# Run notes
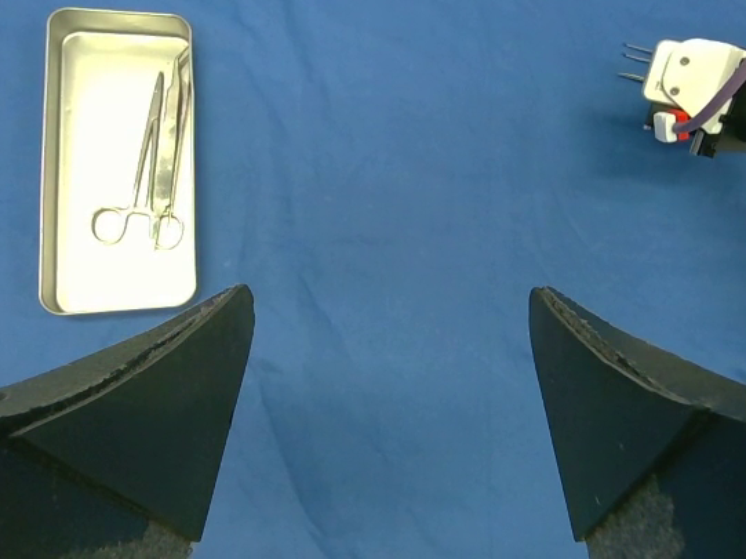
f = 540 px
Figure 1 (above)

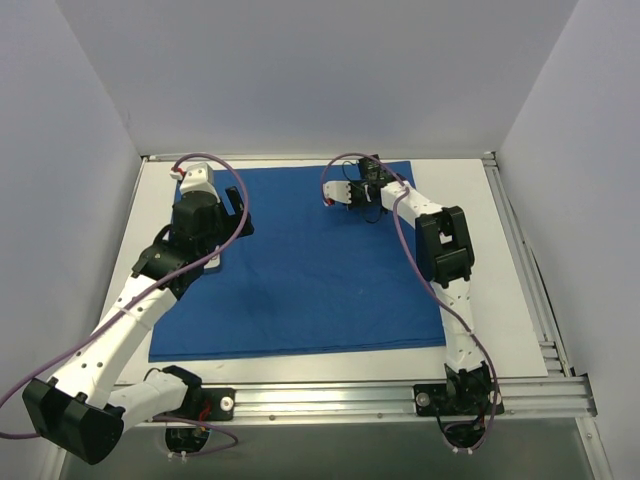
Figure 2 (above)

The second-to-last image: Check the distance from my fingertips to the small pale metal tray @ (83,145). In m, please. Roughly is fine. 0.32m away.
